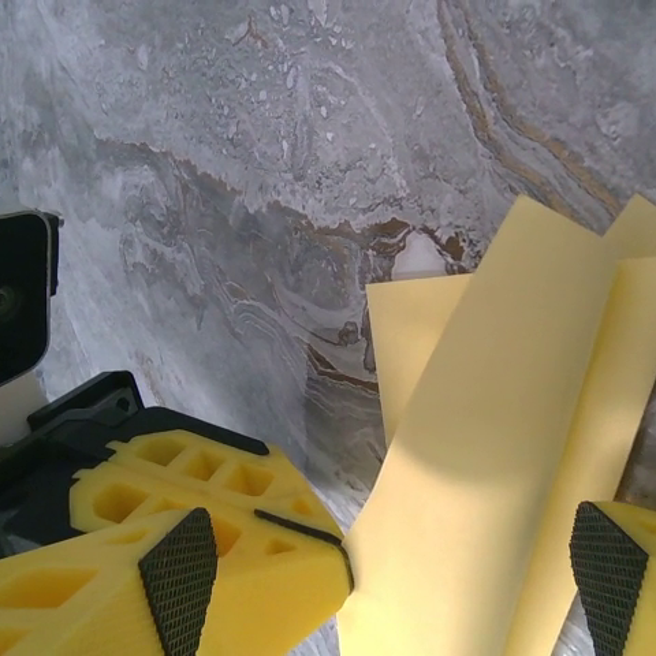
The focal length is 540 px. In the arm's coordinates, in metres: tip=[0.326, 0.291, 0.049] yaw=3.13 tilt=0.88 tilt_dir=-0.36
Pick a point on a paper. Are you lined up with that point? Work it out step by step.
Paper: pixel (522, 410)
Where the gripper would land if it went straight down: (457, 498)
Offset right in the image: about 0.010 m
Offset up in the image: about 0.019 m
Image right, in the arm's axes = (cos(yaw), sin(yaw)) = (cos(3.13), sin(3.13)) = (-1.000, 0.012)
Image up, in the arm's axes = (-sin(yaw), cos(yaw)) = (-0.012, -1.000)
Move = offset right * image right + offset up * image up = 0.010 * (-1.000, 0.012) + 0.019 * (-0.012, -1.000) = (-0.010, -0.019) m
Target = tip + move = (0.326, 0.291) + (-0.010, -0.019) = (0.316, 0.272) m
Length of the move = sqrt((-0.010)^2 + (-0.019)^2) = 0.021 m
Lined up (within 0.02 m)? 0.021 >= 0.02, so no
